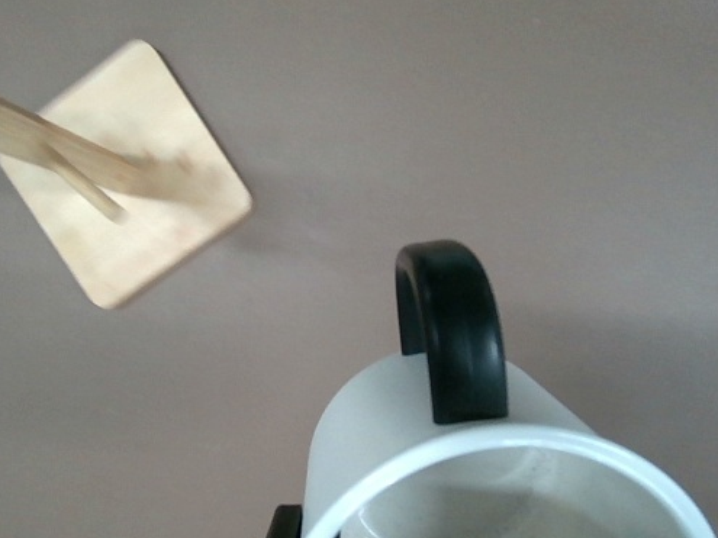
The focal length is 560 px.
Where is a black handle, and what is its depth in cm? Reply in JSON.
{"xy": [447, 311], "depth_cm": 11.1}
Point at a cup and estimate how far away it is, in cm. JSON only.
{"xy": [444, 477], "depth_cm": 18.9}
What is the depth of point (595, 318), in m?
0.447
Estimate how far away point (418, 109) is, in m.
0.439
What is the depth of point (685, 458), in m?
0.454
